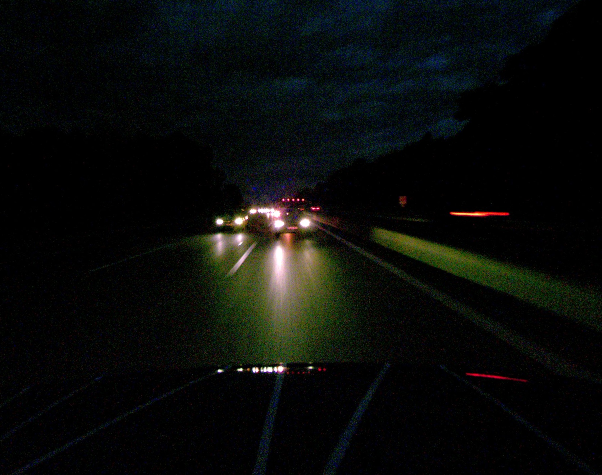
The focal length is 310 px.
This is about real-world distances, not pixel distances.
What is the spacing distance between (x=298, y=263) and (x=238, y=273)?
6.38 feet

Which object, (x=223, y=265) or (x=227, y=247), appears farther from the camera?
(x=227, y=247)

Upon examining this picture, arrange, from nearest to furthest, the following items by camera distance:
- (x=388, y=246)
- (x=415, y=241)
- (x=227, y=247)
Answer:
(x=415, y=241) → (x=388, y=246) → (x=227, y=247)

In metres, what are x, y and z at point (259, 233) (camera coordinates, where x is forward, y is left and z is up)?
(19.04, 2.55, 0.22)

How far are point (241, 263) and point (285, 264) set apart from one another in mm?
1405

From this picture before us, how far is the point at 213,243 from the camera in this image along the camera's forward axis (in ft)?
47.2

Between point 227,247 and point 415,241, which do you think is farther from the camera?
point 227,247

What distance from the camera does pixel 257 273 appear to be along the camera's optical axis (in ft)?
25.7

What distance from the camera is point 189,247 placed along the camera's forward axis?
516 inches

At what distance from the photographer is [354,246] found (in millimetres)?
12268

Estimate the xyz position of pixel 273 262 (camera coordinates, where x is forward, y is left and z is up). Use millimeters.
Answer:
(9355, 850, -747)

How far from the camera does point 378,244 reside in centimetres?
1172

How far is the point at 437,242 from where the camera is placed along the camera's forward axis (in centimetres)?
749

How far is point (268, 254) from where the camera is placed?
1077 centimetres

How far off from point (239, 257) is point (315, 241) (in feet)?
16.2

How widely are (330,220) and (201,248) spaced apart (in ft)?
45.2

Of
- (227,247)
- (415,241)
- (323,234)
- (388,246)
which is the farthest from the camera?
(323,234)

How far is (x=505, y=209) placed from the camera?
15.8 meters

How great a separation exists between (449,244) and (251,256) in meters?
6.06

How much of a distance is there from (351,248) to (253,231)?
35.2ft

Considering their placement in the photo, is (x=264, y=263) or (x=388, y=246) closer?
(x=264, y=263)

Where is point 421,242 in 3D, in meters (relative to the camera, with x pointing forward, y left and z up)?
(8.32, -3.17, -0.13)

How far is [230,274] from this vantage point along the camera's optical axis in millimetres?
7756
